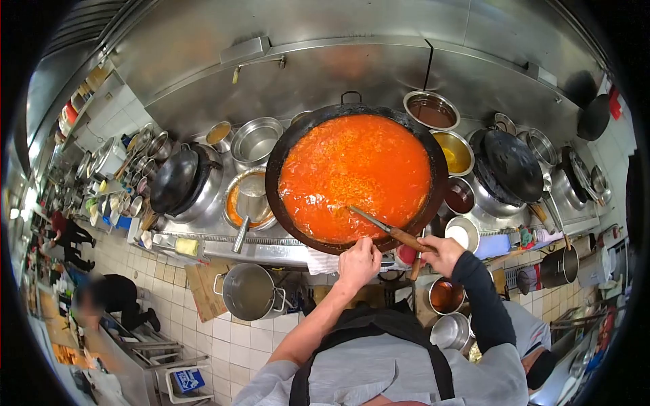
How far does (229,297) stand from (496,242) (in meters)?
1.38

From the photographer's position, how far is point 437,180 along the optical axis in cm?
68.1

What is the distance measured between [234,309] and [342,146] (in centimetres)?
99.6

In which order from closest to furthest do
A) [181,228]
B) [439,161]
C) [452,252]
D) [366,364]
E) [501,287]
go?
[366,364], [452,252], [439,161], [181,228], [501,287]

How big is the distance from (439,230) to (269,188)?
29.26 inches

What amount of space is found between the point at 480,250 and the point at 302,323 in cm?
82.5

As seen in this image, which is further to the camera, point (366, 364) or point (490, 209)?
point (490, 209)

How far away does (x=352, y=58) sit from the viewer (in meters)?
0.93

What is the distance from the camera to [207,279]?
1589mm

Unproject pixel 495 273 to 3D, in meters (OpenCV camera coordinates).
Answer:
(1.521, 0.627, 1.310)

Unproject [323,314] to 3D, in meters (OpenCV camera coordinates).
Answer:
(-0.002, 0.267, 0.447)

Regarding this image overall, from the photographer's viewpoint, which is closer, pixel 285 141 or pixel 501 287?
pixel 285 141

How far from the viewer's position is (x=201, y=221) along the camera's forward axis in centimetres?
107.6

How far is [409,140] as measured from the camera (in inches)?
31.51

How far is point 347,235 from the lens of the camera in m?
0.69

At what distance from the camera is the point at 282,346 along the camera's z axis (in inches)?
15.06

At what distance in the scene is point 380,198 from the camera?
0.72m

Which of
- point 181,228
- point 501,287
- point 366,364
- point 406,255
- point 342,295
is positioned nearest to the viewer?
point 366,364

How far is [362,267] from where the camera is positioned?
0.48 m

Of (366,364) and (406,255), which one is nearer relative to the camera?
(366,364)

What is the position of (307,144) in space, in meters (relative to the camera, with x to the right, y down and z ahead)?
(-0.073, -0.248, 0.860)

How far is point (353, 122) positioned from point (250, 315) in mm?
1095

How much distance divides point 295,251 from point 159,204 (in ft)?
2.91
